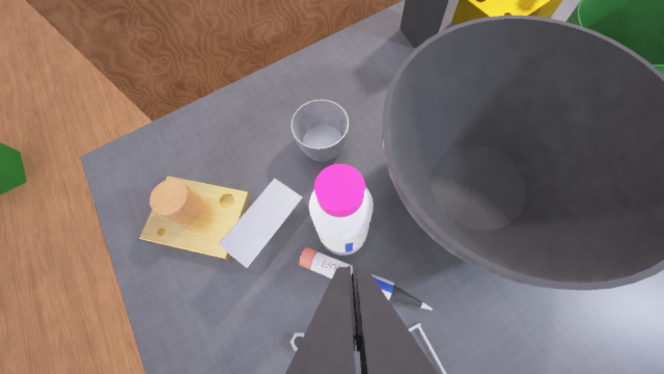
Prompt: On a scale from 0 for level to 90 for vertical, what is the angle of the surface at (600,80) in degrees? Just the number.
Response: 74

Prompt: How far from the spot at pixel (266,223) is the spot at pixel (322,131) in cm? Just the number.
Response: 12.4

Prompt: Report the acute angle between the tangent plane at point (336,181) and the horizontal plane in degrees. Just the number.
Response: 0

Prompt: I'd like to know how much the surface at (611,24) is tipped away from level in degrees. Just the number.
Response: 87

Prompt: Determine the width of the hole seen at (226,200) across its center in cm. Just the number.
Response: 1.5

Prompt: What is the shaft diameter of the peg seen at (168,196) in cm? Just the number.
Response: 3.2

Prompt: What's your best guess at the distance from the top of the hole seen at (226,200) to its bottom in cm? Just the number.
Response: 0.7

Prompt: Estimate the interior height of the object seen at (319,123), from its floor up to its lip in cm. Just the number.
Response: 3.4

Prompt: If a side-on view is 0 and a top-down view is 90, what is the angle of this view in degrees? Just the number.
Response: 68

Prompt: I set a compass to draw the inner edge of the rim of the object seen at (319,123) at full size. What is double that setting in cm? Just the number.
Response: 5.1

